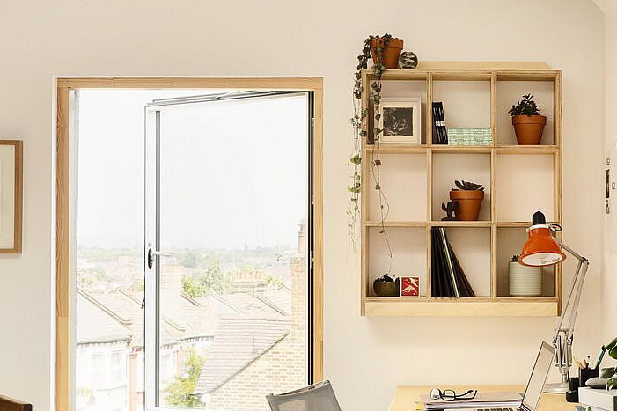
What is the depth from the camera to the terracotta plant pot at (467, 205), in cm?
407.4
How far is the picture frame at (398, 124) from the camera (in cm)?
412.5
